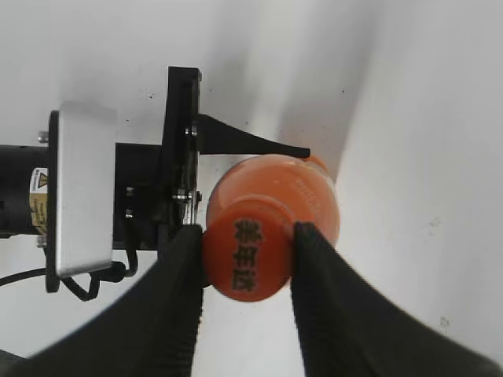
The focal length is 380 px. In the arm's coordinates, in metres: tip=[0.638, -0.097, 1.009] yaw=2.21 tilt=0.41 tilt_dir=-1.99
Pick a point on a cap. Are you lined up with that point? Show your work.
Cap: at (247, 258)
Spot straight below the gripper: (249, 254)
Error right in the picture ≈ 0.001 m
Error up in the picture ≈ 0.001 m
Picture right, in the arm's axes = (cos(yaw), sin(yaw)) = (cos(2.21), sin(2.21)) = (-0.597, 0.803)
Picture up, in the arm's axes = (-sin(yaw), cos(yaw)) = (-0.803, -0.597)
Move = error right · picture right + error up · picture up = 0.001 · (-0.597, 0.803) + 0.001 · (-0.803, -0.597) = (-0.001, 0.000) m
New position = tip + move = (0.638, -0.097) + (-0.001, 0.000) = (0.637, -0.097) m
Length of the move = √((-0.001)² + 0.000²) = 0.001 m
Lined up (within 0.02 m)? 0.001 < 0.02, so yes
